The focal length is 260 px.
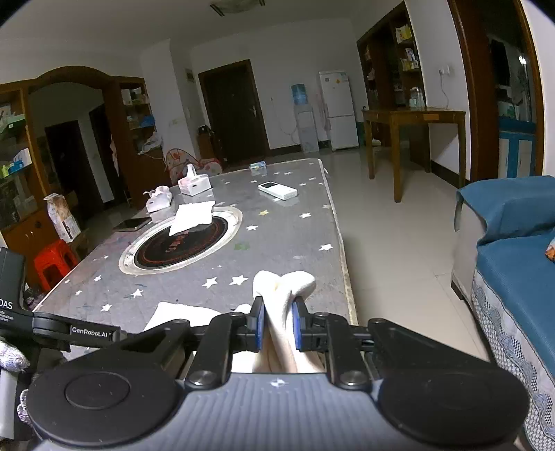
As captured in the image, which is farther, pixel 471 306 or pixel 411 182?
pixel 411 182

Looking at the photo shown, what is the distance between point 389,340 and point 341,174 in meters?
3.177

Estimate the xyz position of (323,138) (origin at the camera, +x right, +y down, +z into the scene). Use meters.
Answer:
(0.865, -1.902, 4.516)

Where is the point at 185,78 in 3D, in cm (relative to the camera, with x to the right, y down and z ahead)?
(-163.8, -289.7, 377.9)

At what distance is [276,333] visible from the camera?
0.389 feet

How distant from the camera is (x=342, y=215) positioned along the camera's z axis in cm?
205.4

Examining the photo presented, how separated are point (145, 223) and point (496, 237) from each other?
4.029 feet

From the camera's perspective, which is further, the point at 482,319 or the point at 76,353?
the point at 482,319

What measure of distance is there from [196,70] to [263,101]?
150.5cm

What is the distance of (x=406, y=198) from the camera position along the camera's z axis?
6.877 feet

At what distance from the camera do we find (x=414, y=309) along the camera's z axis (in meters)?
1.052

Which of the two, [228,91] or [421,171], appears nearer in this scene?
[421,171]

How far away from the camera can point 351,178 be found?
282.9cm

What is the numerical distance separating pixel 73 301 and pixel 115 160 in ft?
13.095

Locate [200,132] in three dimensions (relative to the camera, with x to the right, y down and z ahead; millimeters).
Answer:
(-1372, -1932, 4211)

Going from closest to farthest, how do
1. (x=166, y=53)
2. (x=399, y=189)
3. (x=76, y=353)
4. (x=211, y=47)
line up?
1. (x=76, y=353)
2. (x=399, y=189)
3. (x=166, y=53)
4. (x=211, y=47)

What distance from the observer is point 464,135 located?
1686 mm

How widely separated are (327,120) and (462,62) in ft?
9.708

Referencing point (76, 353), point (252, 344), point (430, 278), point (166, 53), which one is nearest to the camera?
point (252, 344)

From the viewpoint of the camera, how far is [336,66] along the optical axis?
3889 millimetres

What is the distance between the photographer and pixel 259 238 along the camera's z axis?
48.8 cm

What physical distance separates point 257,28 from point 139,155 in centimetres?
317.7

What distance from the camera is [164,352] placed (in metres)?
0.064
